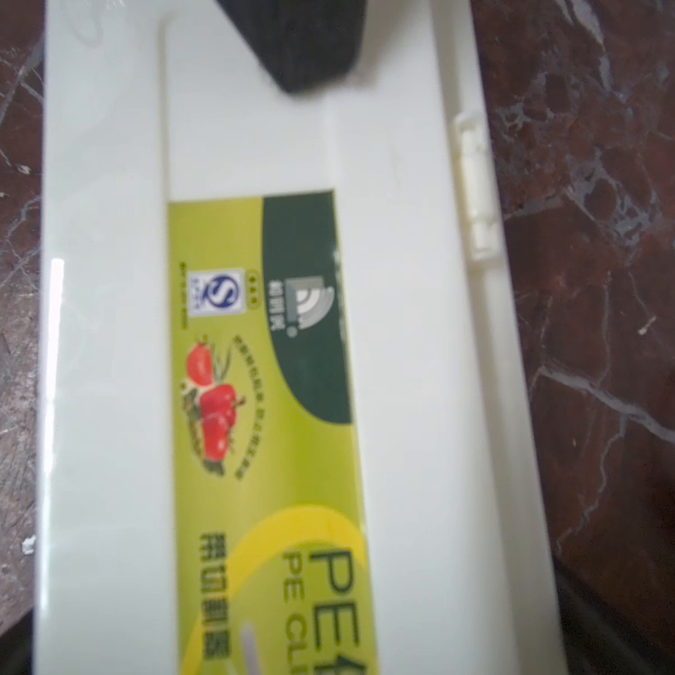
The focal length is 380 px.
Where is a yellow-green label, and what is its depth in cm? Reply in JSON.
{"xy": [274, 566], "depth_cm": 6.5}
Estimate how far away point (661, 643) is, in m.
0.16
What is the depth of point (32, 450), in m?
0.14
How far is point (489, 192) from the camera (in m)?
0.08
